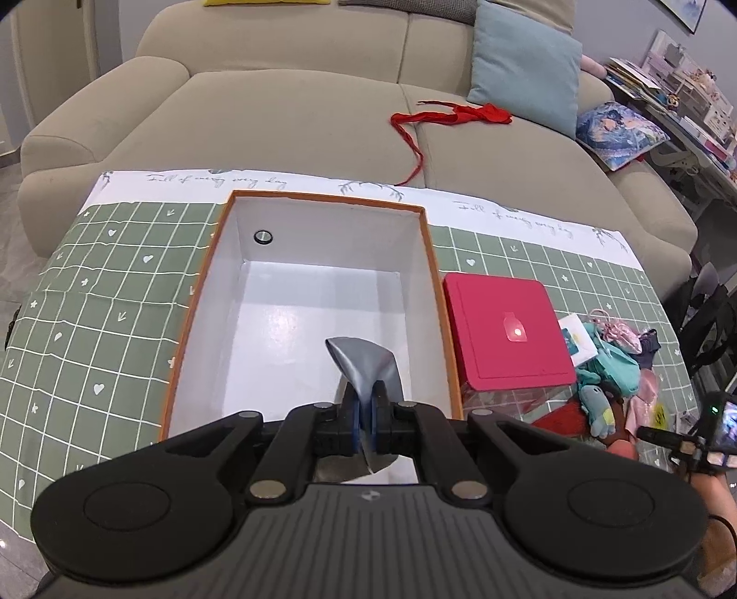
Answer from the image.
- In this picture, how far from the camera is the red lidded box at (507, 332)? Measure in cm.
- 28.3 cm.
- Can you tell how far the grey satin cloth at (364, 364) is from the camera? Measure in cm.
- 12.7 cm.
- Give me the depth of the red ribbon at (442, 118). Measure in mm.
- 742 mm.
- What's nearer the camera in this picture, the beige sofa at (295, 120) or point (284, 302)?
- Point (284, 302).
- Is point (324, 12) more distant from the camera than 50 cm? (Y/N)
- Y.
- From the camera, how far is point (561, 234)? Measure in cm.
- 60.0 cm.
